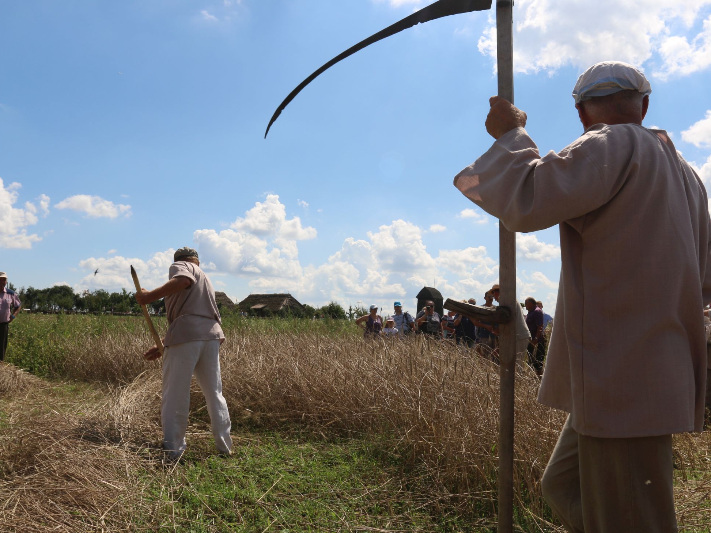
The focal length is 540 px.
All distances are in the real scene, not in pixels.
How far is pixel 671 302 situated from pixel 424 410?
9.19ft

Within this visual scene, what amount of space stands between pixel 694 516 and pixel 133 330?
10461 mm

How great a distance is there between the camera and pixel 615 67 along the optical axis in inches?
62.7

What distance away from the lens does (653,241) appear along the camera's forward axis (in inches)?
55.0

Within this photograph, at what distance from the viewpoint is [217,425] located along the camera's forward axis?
448 centimetres

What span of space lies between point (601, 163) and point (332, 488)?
117 inches

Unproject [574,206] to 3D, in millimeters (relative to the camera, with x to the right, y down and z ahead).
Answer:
(579, -158, 1411)

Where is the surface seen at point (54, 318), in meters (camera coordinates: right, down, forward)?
(-6.62, 1.15, 11.97)

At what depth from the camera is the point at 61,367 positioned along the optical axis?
33.0ft

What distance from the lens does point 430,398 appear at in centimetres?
402

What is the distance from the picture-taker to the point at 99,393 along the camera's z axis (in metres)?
7.52

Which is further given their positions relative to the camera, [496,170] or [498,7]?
[498,7]

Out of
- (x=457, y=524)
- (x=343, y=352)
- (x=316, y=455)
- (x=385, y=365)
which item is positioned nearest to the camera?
(x=457, y=524)

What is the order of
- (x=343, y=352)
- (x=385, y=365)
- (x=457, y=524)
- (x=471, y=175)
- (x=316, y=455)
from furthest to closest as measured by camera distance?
(x=343, y=352), (x=385, y=365), (x=316, y=455), (x=457, y=524), (x=471, y=175)

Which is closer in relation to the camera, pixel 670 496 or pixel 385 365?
pixel 670 496

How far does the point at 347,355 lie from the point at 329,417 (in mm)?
1156

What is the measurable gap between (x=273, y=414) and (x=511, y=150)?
15.0 ft

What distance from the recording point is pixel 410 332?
7759mm

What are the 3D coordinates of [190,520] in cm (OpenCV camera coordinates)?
(-95, 146, 311)

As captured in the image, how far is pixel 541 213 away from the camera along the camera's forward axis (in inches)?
56.3

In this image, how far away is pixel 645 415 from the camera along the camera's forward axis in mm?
1360

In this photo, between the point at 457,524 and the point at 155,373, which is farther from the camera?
the point at 155,373

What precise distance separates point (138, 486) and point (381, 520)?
62.5 inches
